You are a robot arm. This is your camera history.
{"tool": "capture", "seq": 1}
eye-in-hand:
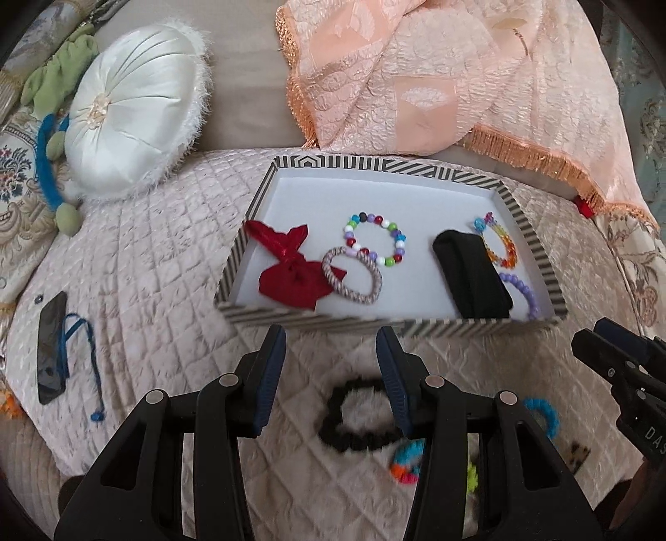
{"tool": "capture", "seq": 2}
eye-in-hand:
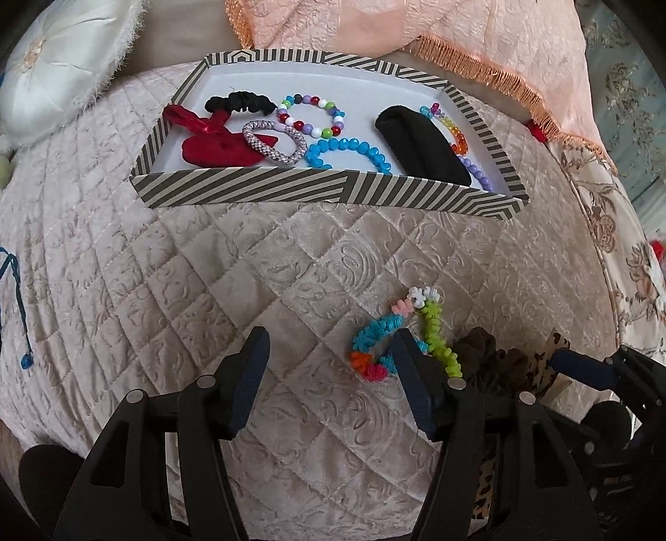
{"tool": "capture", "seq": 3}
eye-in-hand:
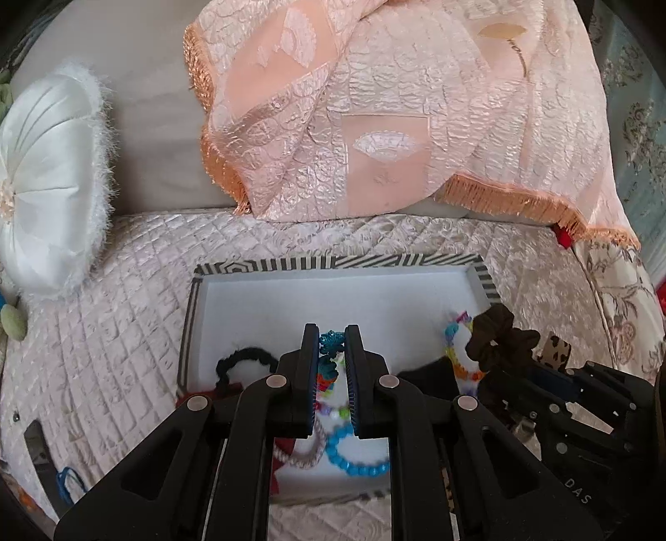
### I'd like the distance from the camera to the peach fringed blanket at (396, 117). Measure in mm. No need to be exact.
Roughly 248mm

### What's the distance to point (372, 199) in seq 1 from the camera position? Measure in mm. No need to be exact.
Roughly 312mm

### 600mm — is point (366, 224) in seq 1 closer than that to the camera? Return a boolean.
True

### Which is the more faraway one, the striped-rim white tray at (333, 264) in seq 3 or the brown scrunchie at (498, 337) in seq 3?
The striped-rim white tray

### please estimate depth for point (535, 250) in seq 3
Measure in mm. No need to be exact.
Roughly 349mm

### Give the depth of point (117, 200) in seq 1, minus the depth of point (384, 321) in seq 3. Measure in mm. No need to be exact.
85mm

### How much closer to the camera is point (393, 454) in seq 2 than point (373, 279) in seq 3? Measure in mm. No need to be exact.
169mm

